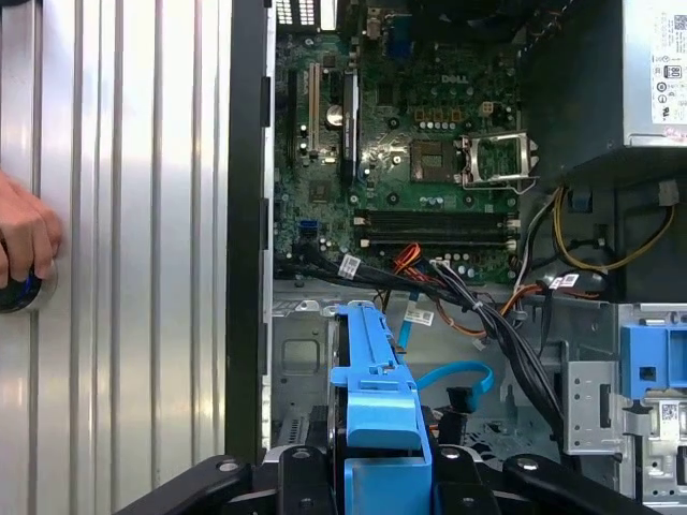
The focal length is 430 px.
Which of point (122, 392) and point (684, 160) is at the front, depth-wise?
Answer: It's point (684, 160).
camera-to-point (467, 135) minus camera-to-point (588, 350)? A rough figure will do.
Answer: Point (467, 135) sits 0.11 m further back.
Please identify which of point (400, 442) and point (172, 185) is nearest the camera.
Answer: Point (400, 442) is closest.
